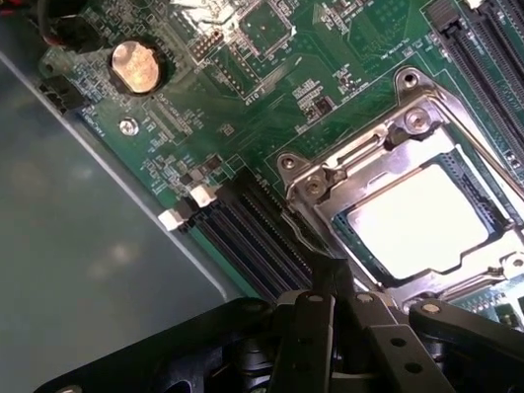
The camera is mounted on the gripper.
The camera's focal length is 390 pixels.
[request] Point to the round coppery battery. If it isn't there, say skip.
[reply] [138, 66]
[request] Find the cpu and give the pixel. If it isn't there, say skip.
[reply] [415, 215]
